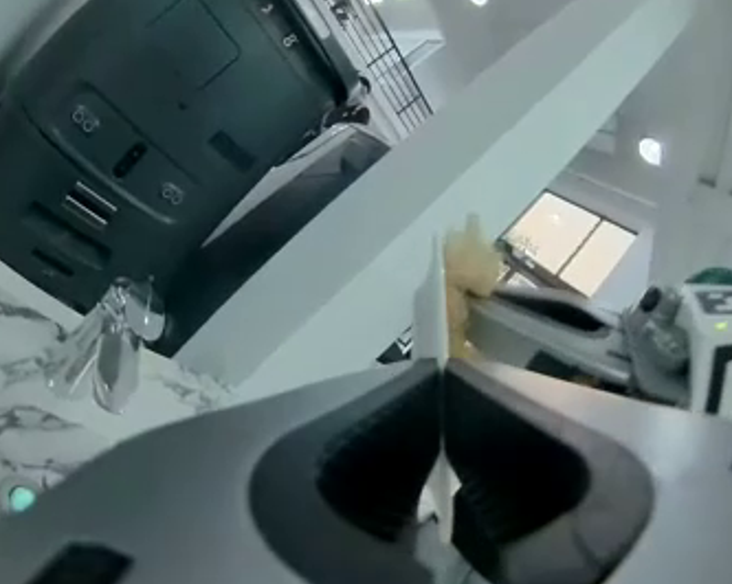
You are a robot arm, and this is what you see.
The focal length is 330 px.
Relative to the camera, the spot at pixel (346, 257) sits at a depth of 59.6 centimeters.
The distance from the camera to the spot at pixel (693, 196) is 146.8 centimeters.
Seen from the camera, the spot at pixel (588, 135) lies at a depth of 59.7 centimeters.
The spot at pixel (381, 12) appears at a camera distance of 460.6 centimeters.
